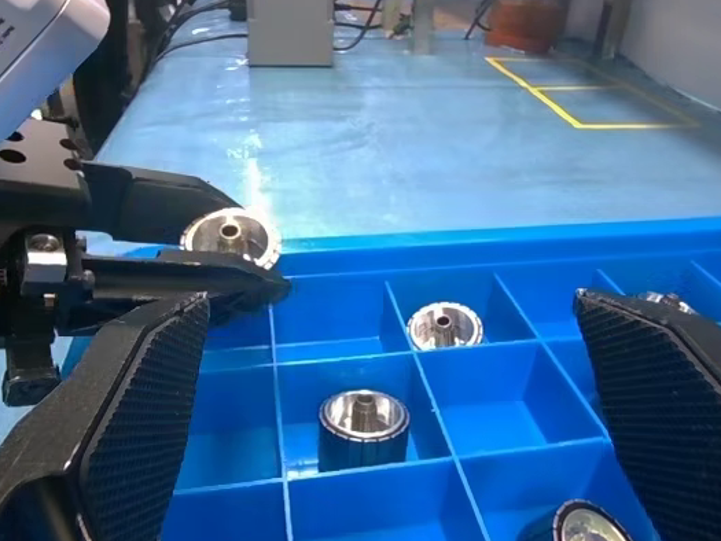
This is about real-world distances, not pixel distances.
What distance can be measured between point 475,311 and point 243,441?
4.84 inches

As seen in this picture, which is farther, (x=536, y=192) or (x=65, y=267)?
(x=536, y=192)

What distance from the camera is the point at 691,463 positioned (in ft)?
0.246

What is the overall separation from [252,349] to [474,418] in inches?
3.97

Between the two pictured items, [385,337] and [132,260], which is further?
[385,337]

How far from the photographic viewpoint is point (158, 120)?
0.562m

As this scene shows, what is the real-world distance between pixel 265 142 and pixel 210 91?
19.0cm

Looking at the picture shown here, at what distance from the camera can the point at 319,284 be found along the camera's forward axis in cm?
24.2

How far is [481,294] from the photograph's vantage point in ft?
0.859

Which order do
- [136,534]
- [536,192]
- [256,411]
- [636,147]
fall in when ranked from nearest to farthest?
[136,534], [256,411], [536,192], [636,147]

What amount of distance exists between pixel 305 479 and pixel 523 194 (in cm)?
35.0

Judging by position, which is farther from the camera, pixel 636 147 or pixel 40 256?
pixel 636 147

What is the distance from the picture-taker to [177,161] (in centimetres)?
47.4

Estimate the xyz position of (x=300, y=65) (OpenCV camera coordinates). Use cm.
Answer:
(-8.6, -29.1, 75.0)

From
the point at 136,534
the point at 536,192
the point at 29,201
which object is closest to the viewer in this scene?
the point at 136,534

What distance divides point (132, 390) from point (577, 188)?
46.7 centimetres

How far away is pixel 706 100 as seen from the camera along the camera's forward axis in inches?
29.47

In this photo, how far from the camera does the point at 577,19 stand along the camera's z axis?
98.5 centimetres

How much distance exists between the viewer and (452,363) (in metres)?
0.226

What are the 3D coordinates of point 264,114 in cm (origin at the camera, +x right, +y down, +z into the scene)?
(-10.7, -17.3, 58.7)

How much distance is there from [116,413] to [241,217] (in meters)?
0.130

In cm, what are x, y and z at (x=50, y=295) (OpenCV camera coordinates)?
(-7.9, 0.7, 13.2)

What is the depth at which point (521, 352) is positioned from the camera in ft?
0.755
